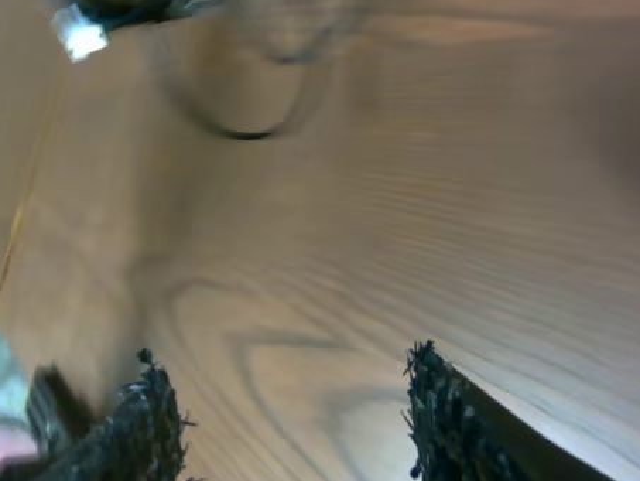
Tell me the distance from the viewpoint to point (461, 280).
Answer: 22.8 centimeters
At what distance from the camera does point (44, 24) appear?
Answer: 75.8 centimeters
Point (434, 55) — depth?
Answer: 26.3 centimeters
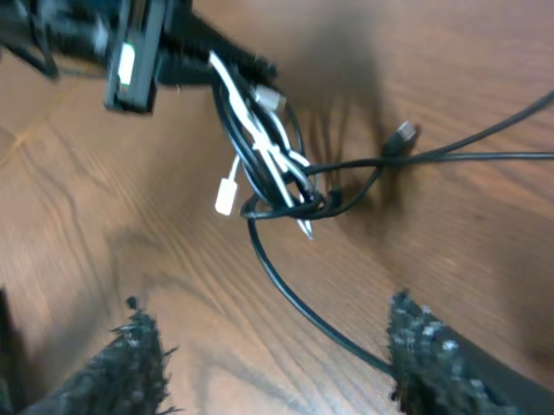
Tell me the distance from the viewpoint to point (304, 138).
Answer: 35.3 centimeters
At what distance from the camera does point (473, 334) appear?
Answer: 21.2 centimeters
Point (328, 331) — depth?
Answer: 24.5 centimeters
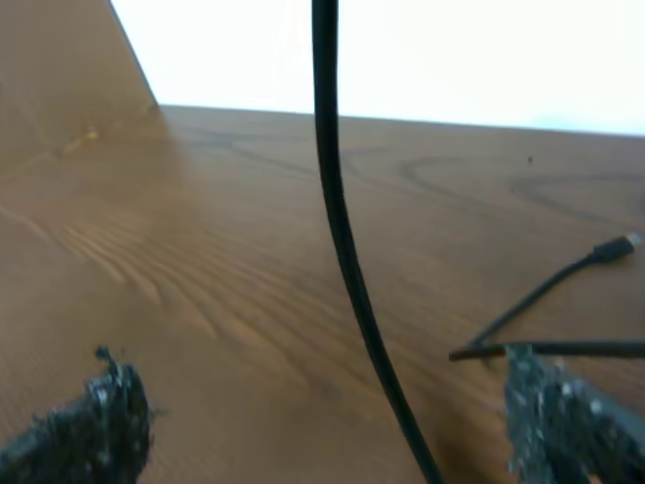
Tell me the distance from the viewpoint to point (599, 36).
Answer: 36.8 centimeters
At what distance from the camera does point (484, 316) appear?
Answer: 27.1 centimeters
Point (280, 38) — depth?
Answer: 56.5 centimeters
